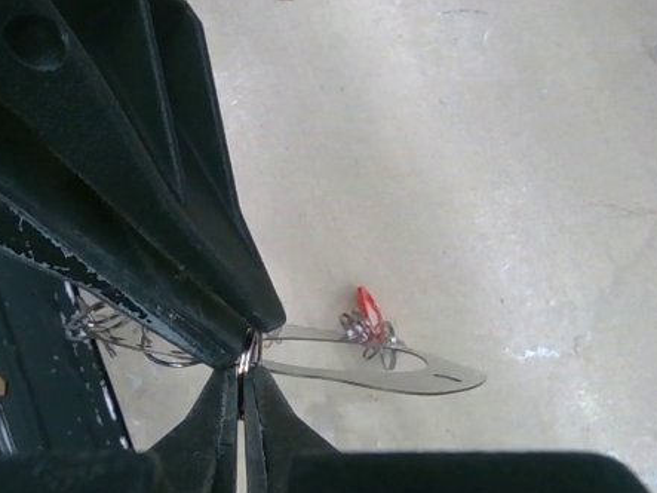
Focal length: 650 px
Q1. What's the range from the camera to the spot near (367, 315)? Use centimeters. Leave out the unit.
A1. 37.1

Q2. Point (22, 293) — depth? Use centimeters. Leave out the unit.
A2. 35.0

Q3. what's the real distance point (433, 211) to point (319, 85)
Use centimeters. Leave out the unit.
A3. 9.9

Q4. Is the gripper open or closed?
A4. The gripper is closed, with its tips pinched together.

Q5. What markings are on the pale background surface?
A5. faint scuffs and whitish spots

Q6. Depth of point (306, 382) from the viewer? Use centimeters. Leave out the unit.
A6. 36.6

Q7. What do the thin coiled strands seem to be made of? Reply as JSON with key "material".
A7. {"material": "metal"}

